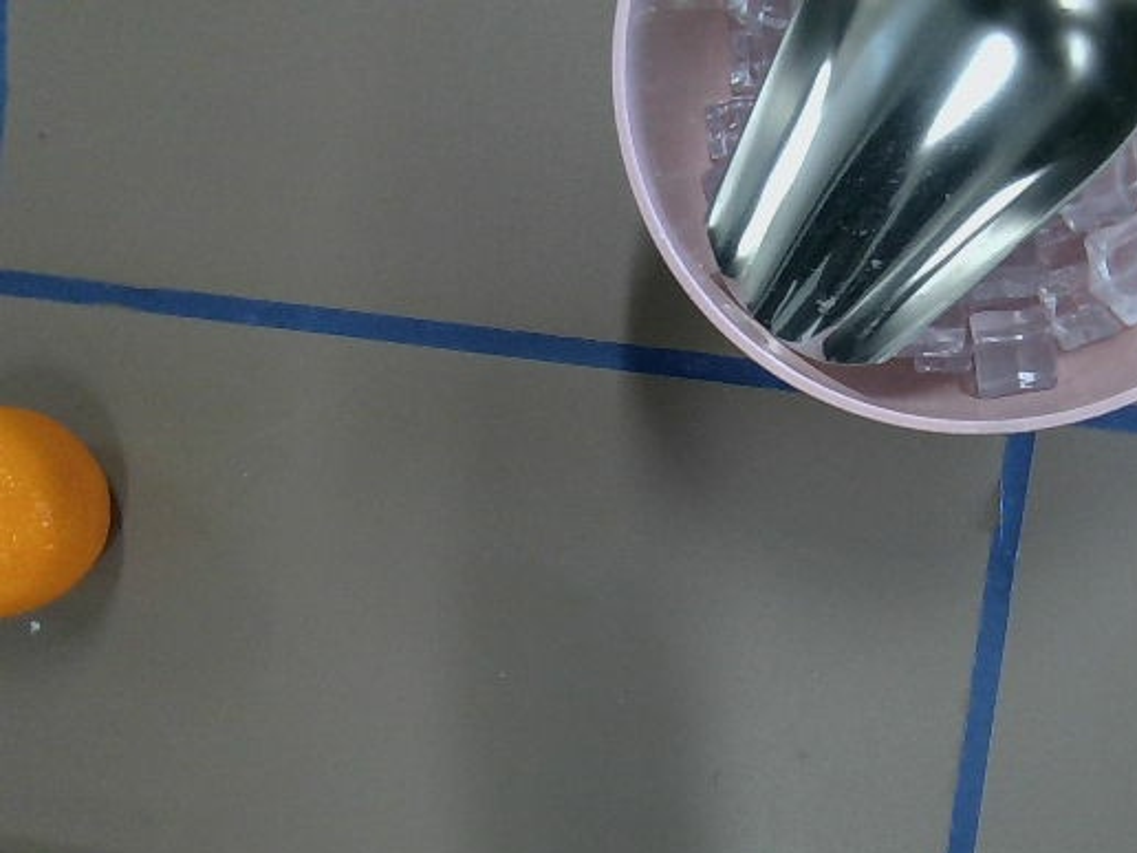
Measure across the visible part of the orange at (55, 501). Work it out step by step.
Real size ≈ 6.5 cm
Edges: (55, 422), (55, 598)
Size in the image = 598 - 422 = 176 px
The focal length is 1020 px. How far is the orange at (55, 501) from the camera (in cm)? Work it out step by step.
Depth = focal length × real size / size in the image = 1020 × 6.5 / 176 = 37.7 cm
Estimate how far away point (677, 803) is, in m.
0.39
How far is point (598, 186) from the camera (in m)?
0.38
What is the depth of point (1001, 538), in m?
0.38
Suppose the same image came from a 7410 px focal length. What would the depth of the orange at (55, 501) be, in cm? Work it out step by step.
Depth = focal length × real size / size in the image = 7410 × 6.5 / 176 = 273.7 cm
